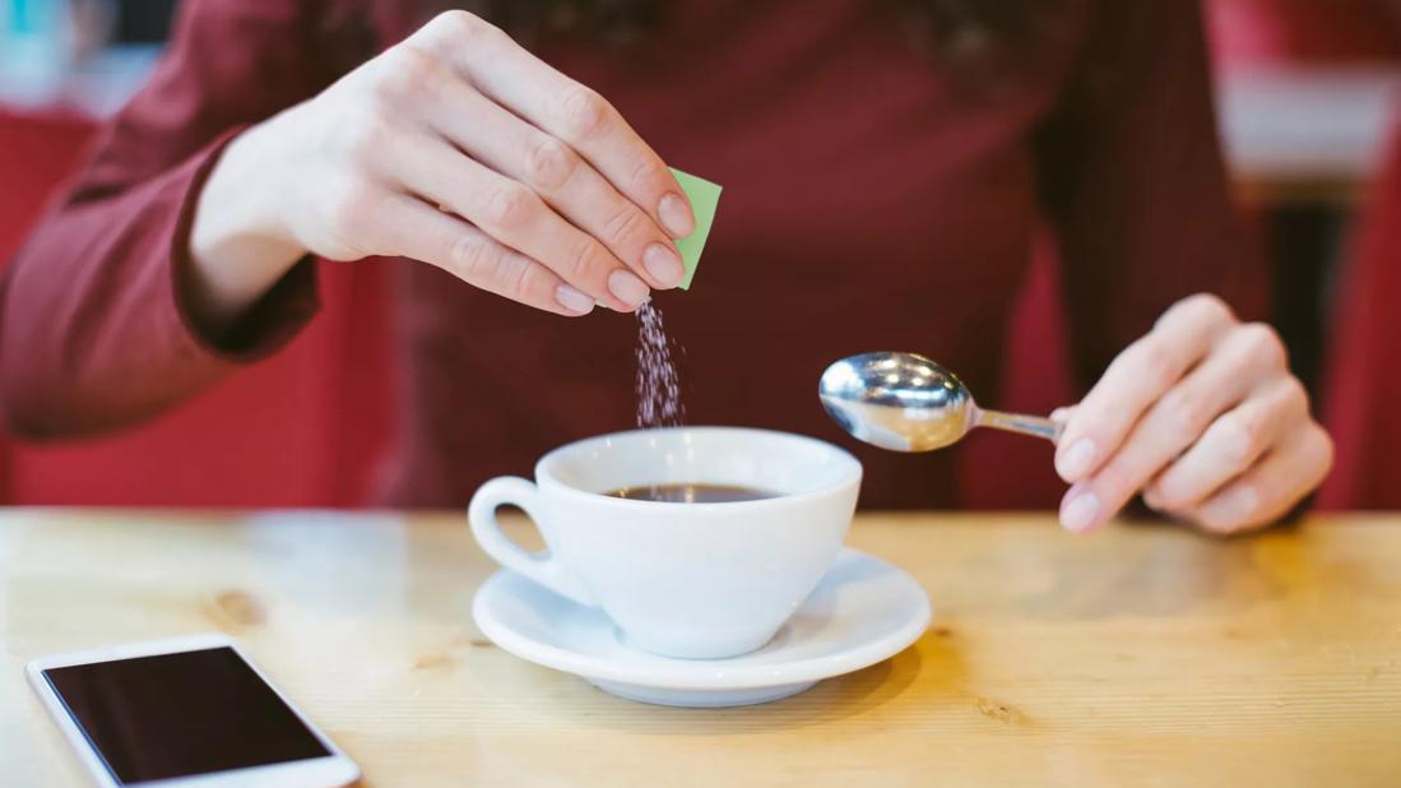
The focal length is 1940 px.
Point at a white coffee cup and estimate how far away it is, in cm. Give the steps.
Pixel: (681, 543)
Endpoints: (474, 532), (844, 532)
Size in pixels = 844 − 474 = 370 px
True size ≈ 11.8 cm
Distance = focal length × true size / size in pixels = 1940 × 11.8 / 370 = 61.9 cm
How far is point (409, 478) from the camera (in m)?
1.00
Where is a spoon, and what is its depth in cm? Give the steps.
Pixel: (910, 404)
Endpoints: (819, 384), (1059, 432)
Size in pixels = √((1059 − 819)² + (432 − 384)²) = 245 px
True size ≈ 8.6 cm
Distance = focal length × true size / size in pixels = 1940 × 8.6 / 245 = 68.1 cm
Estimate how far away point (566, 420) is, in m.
0.94
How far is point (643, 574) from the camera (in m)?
0.60
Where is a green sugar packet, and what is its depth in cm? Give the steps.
Pixel: (704, 221)
Endpoints: (689, 290), (701, 179)
Size in pixels = √((701 − 689)² + (290 − 179)²) = 112 px
True size ≈ 3.6 cm
Distance = focal length × true size / size in pixels = 1940 × 3.6 / 112 = 62.4 cm
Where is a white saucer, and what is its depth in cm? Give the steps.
Pixel: (770, 672)
Endpoints: (485, 634), (926, 625)
Size in pixels = √((926 − 485)² + (634 − 625)²) = 441 px
True size ≈ 14.3 cm
Distance = focal length × true size / size in pixels = 1940 × 14.3 / 441 = 62.9 cm
